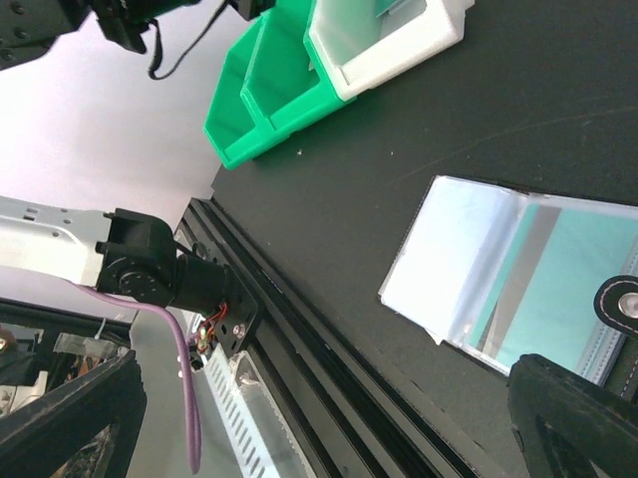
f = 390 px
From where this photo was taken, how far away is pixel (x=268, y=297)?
about 40.3 cm
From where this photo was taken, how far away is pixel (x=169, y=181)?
about 70.5 cm
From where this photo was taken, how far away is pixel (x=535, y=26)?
about 26.2 cm
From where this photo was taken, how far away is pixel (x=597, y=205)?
about 18.5 cm
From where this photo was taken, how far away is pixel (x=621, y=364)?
about 16.5 cm
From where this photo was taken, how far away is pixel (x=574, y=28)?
about 23.9 cm
